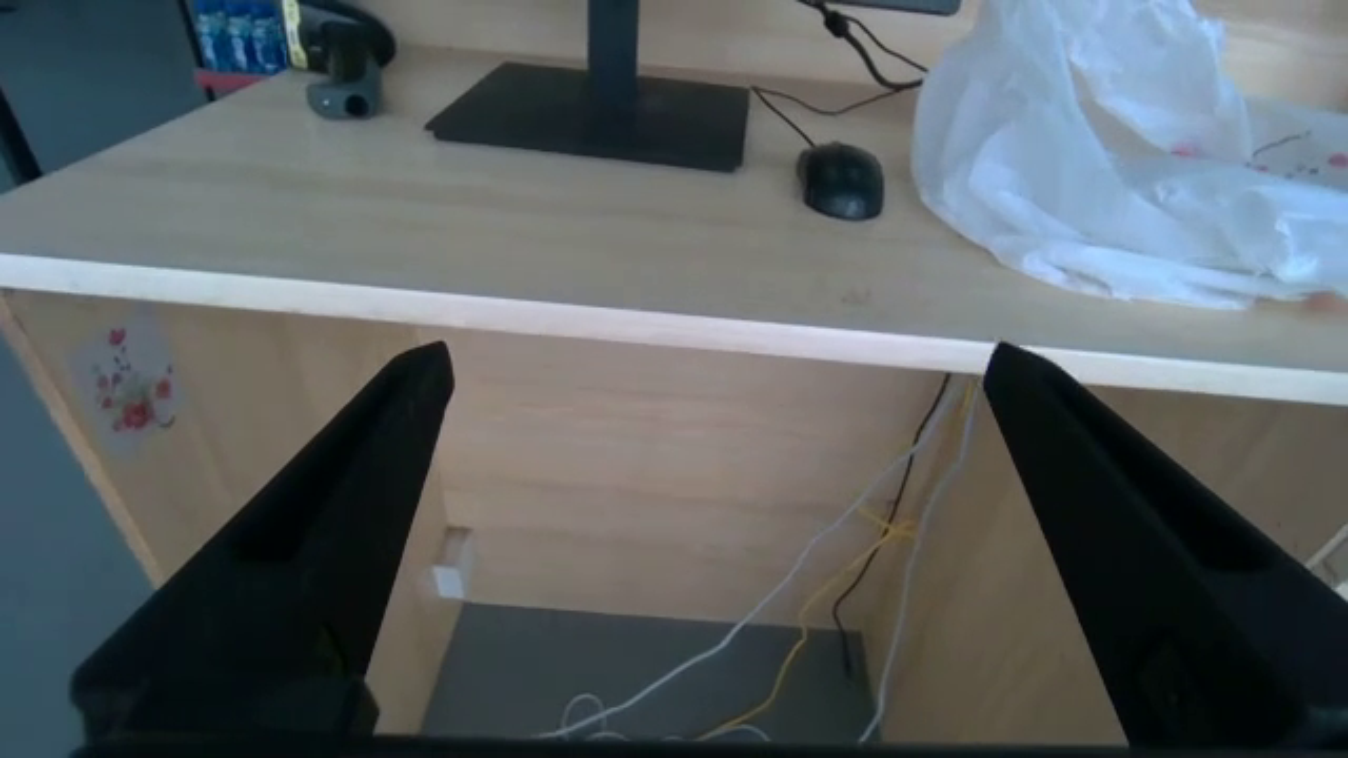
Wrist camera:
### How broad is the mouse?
approx. 5.0 cm

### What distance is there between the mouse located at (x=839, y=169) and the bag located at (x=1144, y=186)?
approx. 15.9 cm

